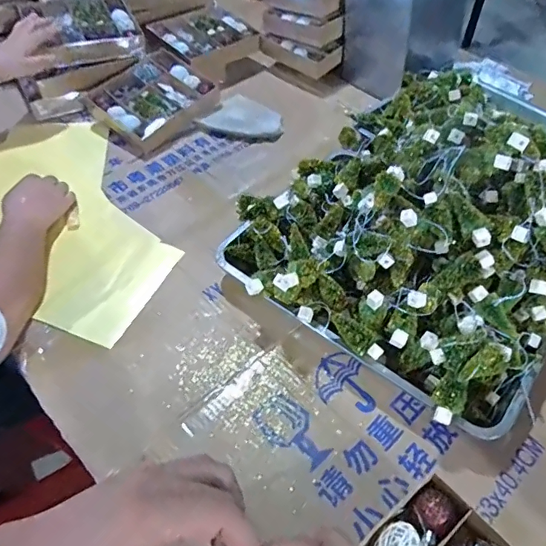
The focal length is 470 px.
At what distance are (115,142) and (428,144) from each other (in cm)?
61.3

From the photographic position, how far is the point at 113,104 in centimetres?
93.6

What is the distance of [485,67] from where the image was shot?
1.07 metres

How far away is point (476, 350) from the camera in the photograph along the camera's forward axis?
1.698 feet

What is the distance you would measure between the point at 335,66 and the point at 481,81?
1.036 feet

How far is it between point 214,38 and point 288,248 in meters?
0.64

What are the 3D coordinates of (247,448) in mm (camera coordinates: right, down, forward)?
(-30, 205, 547)

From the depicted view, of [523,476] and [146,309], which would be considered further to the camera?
[146,309]

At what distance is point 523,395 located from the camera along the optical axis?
525 mm

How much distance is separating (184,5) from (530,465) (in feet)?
3.73

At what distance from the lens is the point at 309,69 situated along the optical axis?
1.02 m

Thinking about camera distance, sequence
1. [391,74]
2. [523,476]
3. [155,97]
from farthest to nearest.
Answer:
1. [391,74]
2. [155,97]
3. [523,476]

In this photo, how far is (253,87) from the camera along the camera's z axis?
110.2cm

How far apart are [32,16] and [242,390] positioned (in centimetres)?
79.2

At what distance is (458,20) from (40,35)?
85.1 cm

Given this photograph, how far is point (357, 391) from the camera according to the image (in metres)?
0.59

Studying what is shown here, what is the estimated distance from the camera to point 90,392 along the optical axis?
2.014 ft

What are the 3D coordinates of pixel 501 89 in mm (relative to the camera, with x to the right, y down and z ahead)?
(491, -394, 973)

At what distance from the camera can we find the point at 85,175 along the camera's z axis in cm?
85.6

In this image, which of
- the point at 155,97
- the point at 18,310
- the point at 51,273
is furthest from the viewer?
the point at 155,97

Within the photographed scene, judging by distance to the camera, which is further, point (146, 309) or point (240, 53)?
point (240, 53)

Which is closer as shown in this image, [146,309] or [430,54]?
[146,309]

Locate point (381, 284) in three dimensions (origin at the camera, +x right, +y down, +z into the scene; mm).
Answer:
(140, 15, 590)
